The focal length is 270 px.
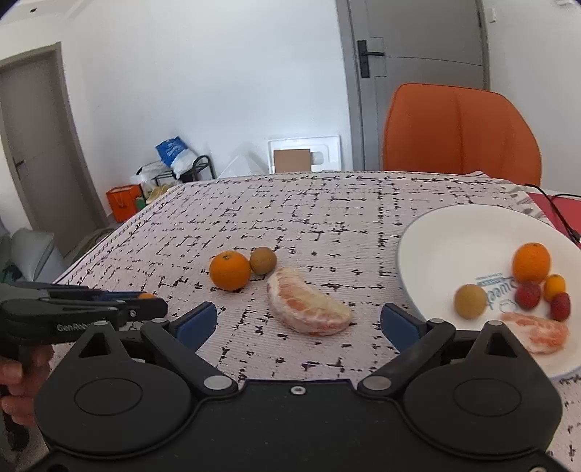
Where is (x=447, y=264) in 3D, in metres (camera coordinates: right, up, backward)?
(0.137, -0.023, -0.221)

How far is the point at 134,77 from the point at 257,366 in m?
2.344

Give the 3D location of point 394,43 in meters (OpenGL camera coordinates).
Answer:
(0.546, 1.111, -1.164)

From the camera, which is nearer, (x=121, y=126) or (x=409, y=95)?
(x=409, y=95)

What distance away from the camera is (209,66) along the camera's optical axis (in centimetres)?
148.1

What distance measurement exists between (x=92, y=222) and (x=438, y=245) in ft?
9.928

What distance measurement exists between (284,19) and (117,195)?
2038 mm

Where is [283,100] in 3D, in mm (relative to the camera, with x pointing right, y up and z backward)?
(-90, 865, -1534)

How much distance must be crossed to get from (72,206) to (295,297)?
2826 millimetres

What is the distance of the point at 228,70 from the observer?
1.482 metres

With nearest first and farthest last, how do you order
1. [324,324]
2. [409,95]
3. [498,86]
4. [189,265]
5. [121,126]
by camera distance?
[324,324], [189,265], [409,95], [498,86], [121,126]

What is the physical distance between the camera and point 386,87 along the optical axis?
1.334 meters

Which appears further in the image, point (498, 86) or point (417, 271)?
point (498, 86)

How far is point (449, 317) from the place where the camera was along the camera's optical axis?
179 millimetres

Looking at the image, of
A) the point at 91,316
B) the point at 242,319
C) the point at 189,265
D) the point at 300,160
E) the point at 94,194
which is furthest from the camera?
the point at 94,194

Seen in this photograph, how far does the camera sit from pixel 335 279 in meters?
0.244

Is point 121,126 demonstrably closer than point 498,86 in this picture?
No

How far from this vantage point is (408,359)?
0.065 m

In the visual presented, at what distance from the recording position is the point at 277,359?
18.1cm

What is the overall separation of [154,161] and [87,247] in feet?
3.555

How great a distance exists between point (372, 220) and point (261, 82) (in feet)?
5.120

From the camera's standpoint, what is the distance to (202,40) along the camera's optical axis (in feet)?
4.500

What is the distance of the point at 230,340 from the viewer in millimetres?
200
